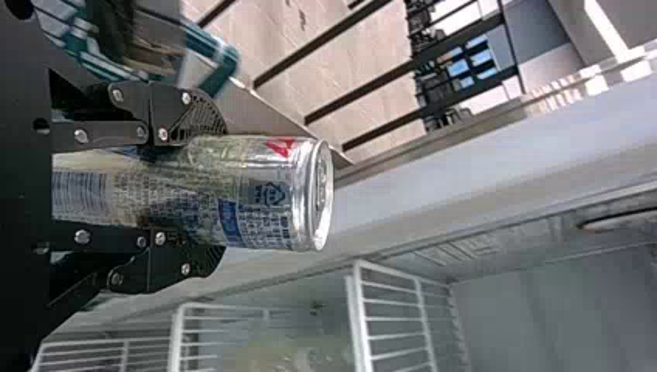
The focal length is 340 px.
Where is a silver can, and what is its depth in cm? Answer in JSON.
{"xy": [240, 188], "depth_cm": 13.2}
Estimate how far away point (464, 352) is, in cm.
54.1
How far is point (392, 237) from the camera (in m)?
0.301
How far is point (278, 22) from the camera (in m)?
1.528
